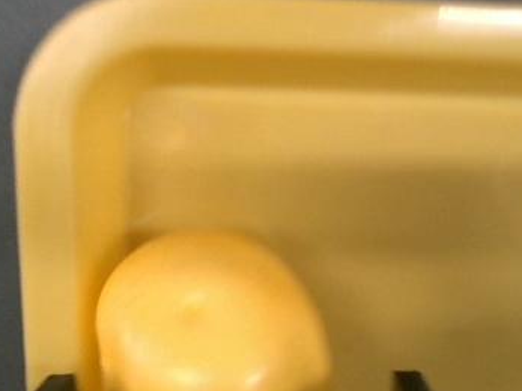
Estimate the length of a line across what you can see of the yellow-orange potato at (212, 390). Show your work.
True size ~ 6.1 cm
Opposite edges: (103, 390), (328, 390)
Apparent size = 328 - 103 = 225 px
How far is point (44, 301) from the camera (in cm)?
15.5
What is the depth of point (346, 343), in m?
0.20
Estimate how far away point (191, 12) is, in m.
0.15
